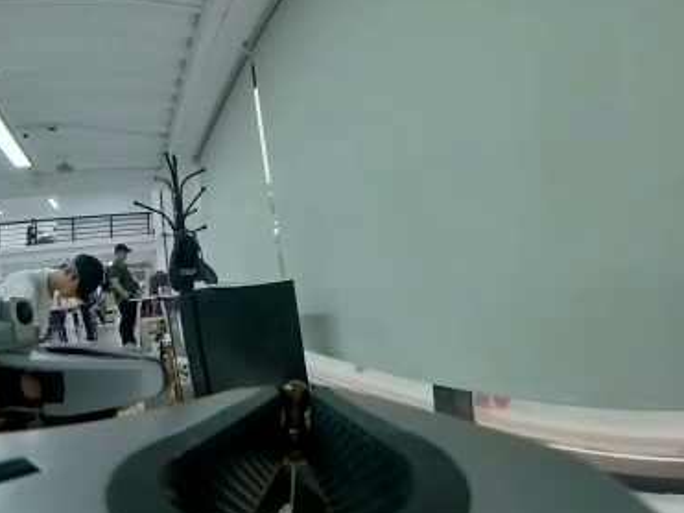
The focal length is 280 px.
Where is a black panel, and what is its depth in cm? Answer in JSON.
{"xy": [240, 336], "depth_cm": 85.0}
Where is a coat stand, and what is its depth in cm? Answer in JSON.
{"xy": [176, 202], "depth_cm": 130.1}
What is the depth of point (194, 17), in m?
1.549
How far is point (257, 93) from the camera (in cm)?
157.2
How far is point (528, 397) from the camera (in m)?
0.511
